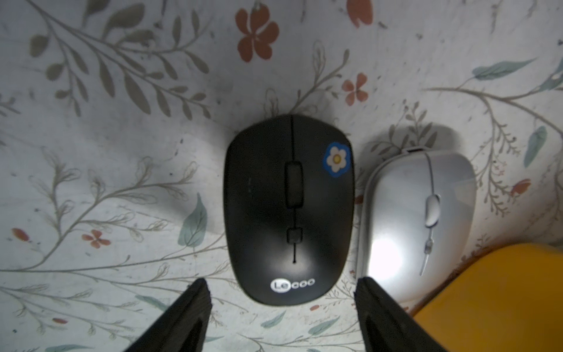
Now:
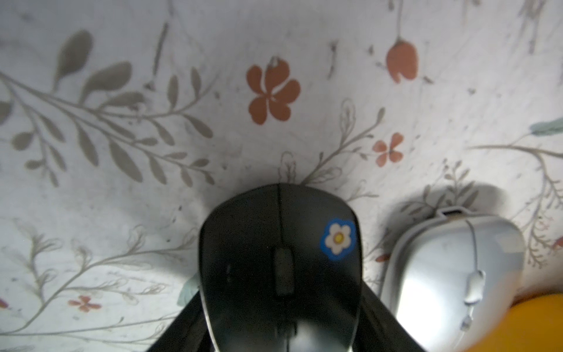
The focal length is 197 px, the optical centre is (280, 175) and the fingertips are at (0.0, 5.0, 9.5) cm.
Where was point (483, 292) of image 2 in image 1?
[440, 216]
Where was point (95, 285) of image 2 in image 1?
[106, 219]
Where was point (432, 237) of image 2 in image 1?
[395, 166]
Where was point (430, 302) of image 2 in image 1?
[396, 226]
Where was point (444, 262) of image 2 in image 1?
[406, 186]
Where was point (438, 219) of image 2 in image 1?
[402, 154]
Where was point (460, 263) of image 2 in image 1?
[419, 187]
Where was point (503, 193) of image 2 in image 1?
[459, 136]
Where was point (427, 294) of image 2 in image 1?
[393, 220]
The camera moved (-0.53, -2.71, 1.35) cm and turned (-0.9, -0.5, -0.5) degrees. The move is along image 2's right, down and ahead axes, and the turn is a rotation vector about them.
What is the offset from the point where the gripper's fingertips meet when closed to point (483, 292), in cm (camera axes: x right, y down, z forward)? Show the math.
In image 1: (440, 216)
Lens distortion: small
With the camera's turn undone = (440, 216) rotated by (0.9, 0.5, 0.5) degrees = (442, 214)
Shift in y = 214 - 292 = -78 px
Pixels from centre = 214 - 175 = 39 px
Depth = (focal length * move down - pixels from centre * move ahead) / shift = (197 * (-2.71) - 39 * 1.35) / (-78) = (-533.87 - 52.65) / (-78) = -586.52 / (-78) = 7.5 cm
Right of the camera ≈ 7.8 cm
Down from the camera ≈ 4.2 cm
From the fingertips = (right, down, depth) - fingertips = (7.8, 4.2, 7.5) - (0.0, 5.0, 9.5) = (7.8, -0.8, -2.0) cm
Between the fingers? no
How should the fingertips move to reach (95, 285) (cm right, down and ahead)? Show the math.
In image 1: (106, 219)
Lens distortion: small
With the camera's turn undone = (106, 219) rotated by (0.9, 0.5, 0.5) degrees = (109, 214)
Shift in y = 214 - 285 = -71 px
Pixels from centre = 214 - 175 = 39 px
Depth = (focal length * move down - pixels from centre * move ahead) / shift = (197 * (-2.71) - 39 * 1.35) / (-71) = (-533.87 - 52.65) / (-71) = -586.52 / (-71) = 8.3 cm
Right of the camera ≈ -7.8 cm
Down from the camera ≈ 4.3 cm
From the fingertips = (right, down, depth) - fingertips = (-7.8, 4.3, 8.3) - (0.0, 5.0, 9.5) = (-7.8, -0.7, -1.2) cm
Between the fingers? no
